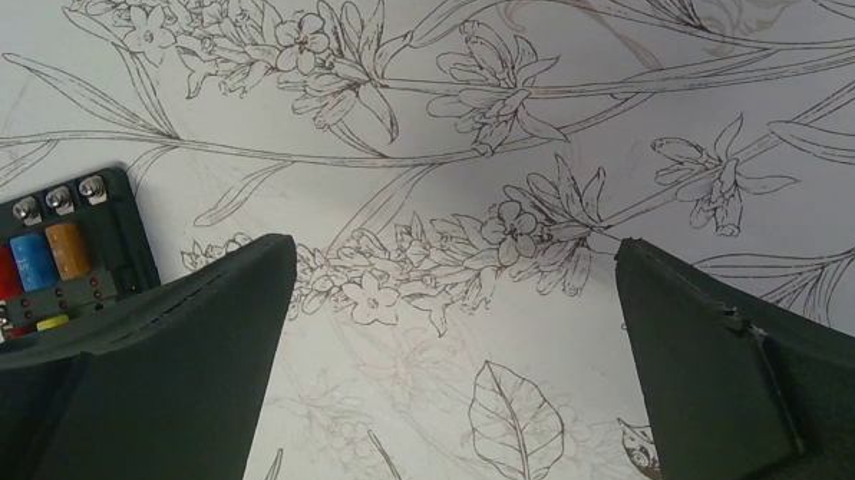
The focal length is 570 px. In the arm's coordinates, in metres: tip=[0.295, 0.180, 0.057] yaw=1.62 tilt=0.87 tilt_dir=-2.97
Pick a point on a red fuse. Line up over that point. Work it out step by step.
Red fuse: pixel (10, 287)
Going straight down, the gripper lands at: (468, 230)
Offset right in the picture ~ -0.160 m
Offset up in the picture ~ -0.020 m
Picture right, in the arm's axes = (cos(yaw), sin(yaw)) = (cos(1.62), sin(1.62)) = (-0.049, 0.999)
Picture up, in the arm's axes = (-sin(yaw), cos(yaw)) = (-0.999, -0.049)
Move = offset right * picture right + offset up * picture up = -0.160 * (-0.049, 0.999) + (-0.020) * (-0.999, -0.049) = (0.028, -0.159) m
Goal = tip + move = (0.295, 0.180) + (0.028, -0.159) = (0.323, 0.021) m
Distance to move = sqrt(0.028**2 + (-0.159)**2) = 0.161 m
Lined up before the move (within 0.02 m)? 0.161 >= 0.02, so no
